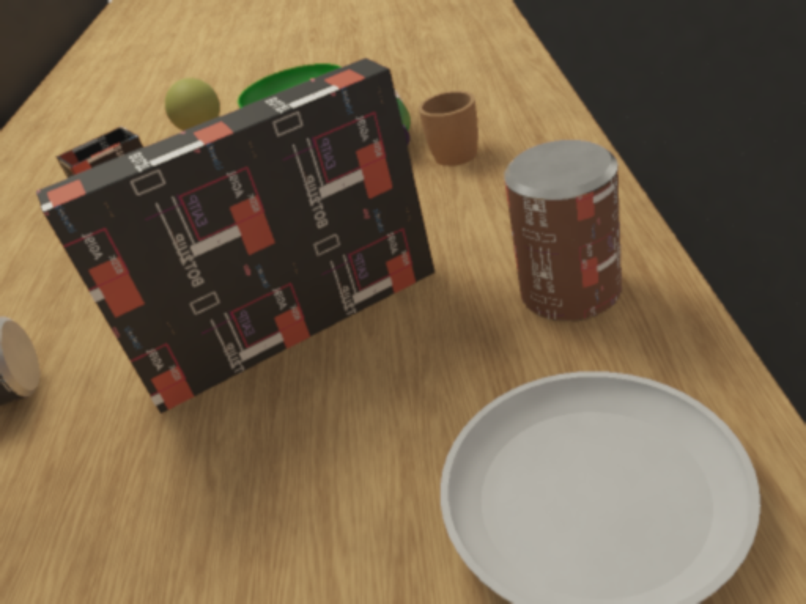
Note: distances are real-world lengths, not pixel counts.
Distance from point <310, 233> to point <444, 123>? 0.242 meters
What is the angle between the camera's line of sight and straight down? 53°
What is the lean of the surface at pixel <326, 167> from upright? 0°
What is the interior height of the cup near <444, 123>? 0.051 meters
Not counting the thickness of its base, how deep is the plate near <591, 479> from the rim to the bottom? 0.014 meters
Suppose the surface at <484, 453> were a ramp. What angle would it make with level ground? 26°
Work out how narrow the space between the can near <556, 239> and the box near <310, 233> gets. 0.077 meters
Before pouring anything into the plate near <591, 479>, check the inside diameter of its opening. 0.158 meters
